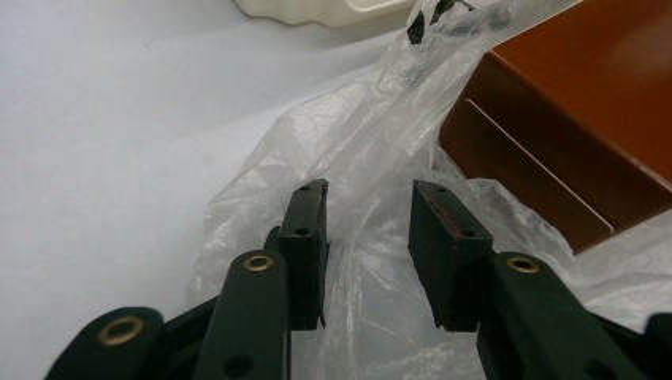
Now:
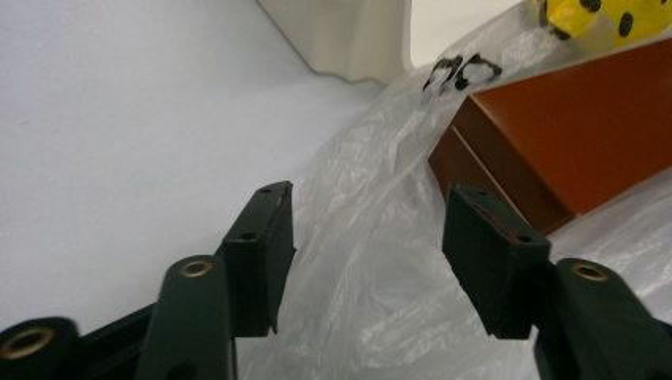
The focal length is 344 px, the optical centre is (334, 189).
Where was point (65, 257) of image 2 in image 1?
out of view
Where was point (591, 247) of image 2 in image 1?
hidden
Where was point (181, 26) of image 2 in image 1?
out of view
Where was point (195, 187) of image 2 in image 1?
[92, 143]
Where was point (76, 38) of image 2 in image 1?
out of view
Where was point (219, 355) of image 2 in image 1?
on the gripper
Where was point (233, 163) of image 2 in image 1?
[142, 116]
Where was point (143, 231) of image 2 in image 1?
[17, 195]
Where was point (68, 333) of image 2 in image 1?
on the gripper
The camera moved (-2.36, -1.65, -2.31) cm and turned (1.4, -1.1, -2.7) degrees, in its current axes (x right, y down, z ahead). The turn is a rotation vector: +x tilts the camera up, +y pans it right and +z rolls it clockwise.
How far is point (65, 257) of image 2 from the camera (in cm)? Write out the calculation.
Match in image 1: out of view, so can't triangulate
Depth by eye ≈ 12.3 cm
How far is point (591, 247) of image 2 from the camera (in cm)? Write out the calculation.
Match in image 1: hidden, so can't triangulate
Depth by eye ≈ 14.2 cm
